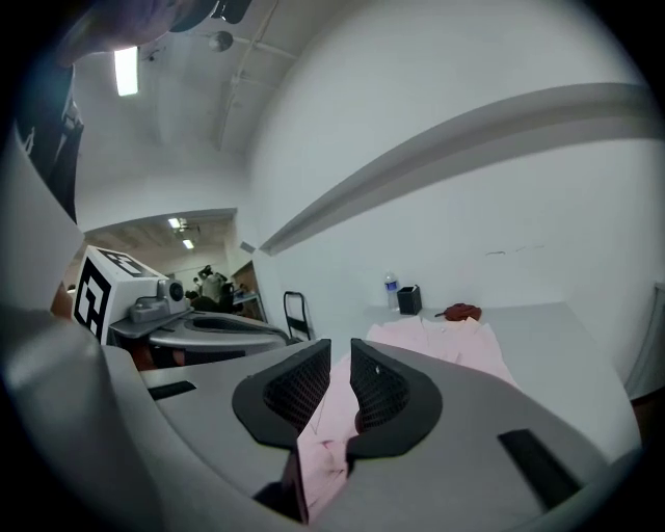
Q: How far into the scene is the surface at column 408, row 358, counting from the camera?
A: 77mm.
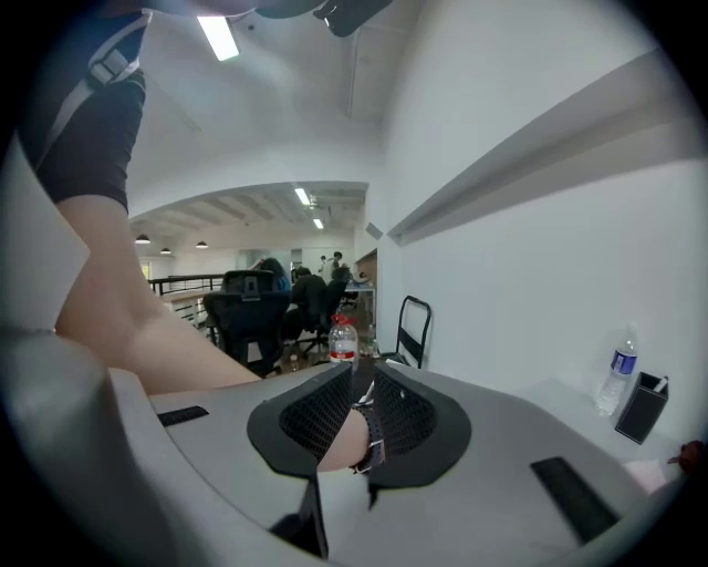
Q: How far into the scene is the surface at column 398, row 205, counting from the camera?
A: 1304mm.
